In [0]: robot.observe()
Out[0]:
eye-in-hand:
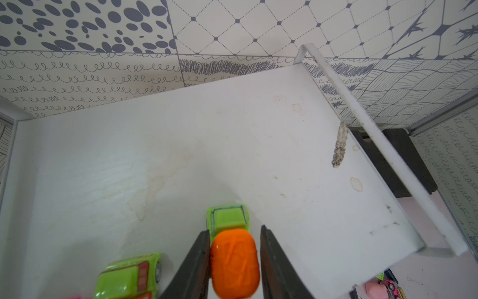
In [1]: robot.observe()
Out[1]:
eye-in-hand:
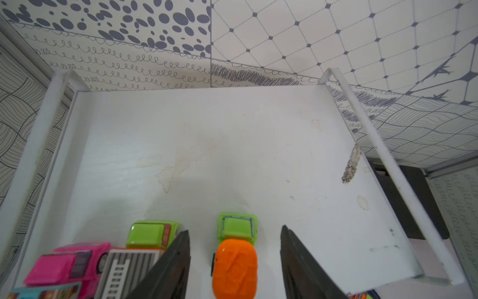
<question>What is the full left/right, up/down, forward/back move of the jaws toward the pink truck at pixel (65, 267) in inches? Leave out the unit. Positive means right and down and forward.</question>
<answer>(-3.6, +0.3, -0.4)</answer>
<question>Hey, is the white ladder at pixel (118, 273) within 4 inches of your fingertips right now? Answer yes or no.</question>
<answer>Yes.</answer>
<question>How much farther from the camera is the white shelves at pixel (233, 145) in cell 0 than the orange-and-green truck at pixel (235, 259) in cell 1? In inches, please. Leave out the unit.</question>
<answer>2.3</answer>
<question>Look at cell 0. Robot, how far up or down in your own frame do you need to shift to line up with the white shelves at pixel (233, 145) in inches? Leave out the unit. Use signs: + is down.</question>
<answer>-0.8</answer>
